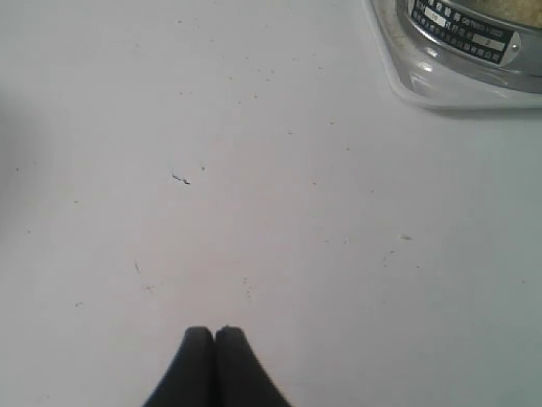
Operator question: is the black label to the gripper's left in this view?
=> No
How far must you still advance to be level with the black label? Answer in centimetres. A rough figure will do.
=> 27
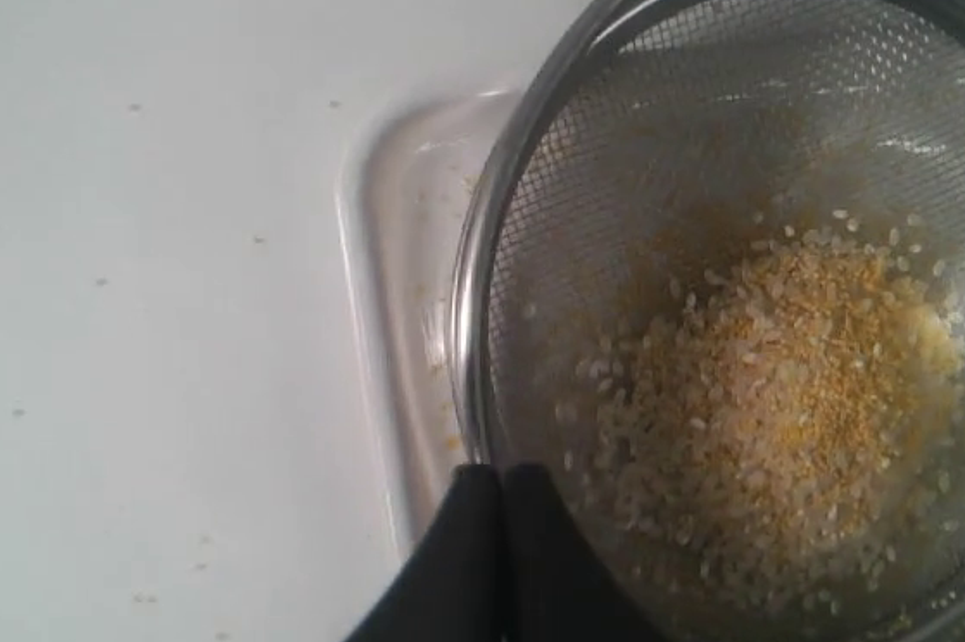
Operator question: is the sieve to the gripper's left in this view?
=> No
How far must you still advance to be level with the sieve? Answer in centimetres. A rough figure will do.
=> 12
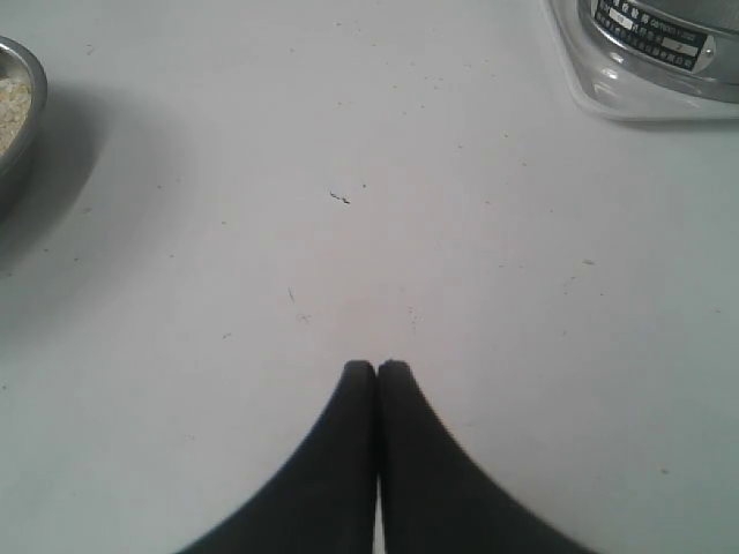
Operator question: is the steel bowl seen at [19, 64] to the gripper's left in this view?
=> Yes
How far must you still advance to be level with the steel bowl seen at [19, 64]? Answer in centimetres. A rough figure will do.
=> 27
